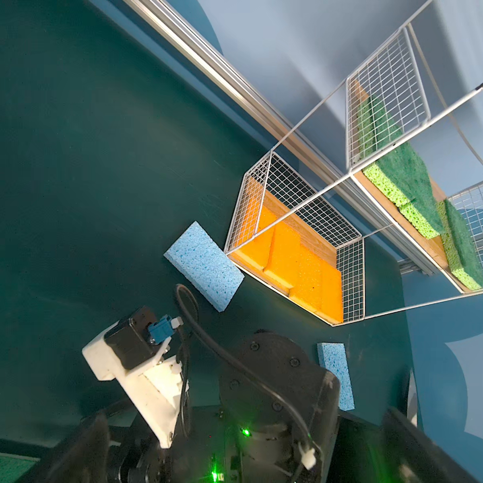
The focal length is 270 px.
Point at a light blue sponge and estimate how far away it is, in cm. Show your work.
Pixel: (195, 254)
Edges: (179, 237), (234, 293)
Apparent size = sqrt((234 - 179)^2 + (293 - 237)^2) = 78 px
Real size: about 11.5 cm
Distance = focal length * real size / apparent size = 270 * 11.5 / 78 = 39.8 cm
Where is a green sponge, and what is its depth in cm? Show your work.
Pixel: (465, 267)
Edges: (443, 201), (474, 290)
Apparent size = sqrt((474 - 443)^2 + (290 - 201)^2) = 94 px
Real size: about 13.1 cm
Distance = focal length * real size / apparent size = 270 * 13.1 / 94 = 37.6 cm
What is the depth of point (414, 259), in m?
0.80
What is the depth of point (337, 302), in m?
0.55
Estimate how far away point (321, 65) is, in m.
0.49
